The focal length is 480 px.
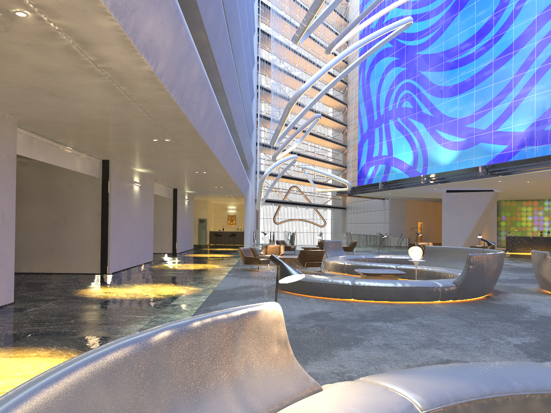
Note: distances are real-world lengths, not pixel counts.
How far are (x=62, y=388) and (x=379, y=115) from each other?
37.7 metres

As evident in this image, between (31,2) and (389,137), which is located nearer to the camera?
(31,2)

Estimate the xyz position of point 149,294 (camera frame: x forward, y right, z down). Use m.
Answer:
(10.28, -2.71, 1.55)

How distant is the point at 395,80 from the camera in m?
35.0

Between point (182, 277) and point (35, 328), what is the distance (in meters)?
6.91

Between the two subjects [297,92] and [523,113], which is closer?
[297,92]

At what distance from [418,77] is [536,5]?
959 cm

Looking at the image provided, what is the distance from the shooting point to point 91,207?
14313mm

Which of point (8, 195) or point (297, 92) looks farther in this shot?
point (297, 92)

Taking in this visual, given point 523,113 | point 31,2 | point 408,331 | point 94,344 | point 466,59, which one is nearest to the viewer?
point 31,2

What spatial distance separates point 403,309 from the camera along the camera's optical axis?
8.73 meters

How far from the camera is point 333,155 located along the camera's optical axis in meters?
56.3

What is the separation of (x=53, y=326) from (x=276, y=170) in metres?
39.6

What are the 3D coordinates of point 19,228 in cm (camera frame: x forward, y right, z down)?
(1427, -767, 18)

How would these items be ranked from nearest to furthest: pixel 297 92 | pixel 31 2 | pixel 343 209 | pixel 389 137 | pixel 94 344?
1. pixel 31 2
2. pixel 94 344
3. pixel 297 92
4. pixel 389 137
5. pixel 343 209

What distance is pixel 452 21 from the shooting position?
29091mm

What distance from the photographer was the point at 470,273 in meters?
9.61

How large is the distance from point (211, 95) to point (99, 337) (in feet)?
17.7

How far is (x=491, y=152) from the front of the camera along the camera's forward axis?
25.9 m

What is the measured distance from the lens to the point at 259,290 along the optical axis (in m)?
11.1

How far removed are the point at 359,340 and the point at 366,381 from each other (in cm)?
295

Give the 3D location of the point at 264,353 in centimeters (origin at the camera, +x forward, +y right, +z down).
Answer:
(297, -7, 81)

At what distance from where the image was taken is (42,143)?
10.7m
